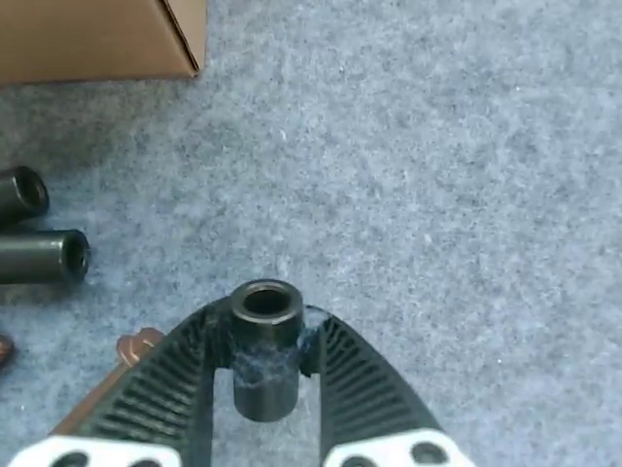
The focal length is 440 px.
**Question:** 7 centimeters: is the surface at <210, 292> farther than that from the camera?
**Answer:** yes

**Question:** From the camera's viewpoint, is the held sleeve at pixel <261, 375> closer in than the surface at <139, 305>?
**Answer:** yes

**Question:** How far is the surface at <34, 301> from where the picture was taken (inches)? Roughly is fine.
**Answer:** 6 inches

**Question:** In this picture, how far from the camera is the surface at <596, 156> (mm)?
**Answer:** 156 millimeters

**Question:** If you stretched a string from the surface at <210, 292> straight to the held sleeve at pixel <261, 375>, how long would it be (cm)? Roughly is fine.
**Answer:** 5 centimeters

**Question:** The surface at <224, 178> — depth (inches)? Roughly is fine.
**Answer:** 6 inches

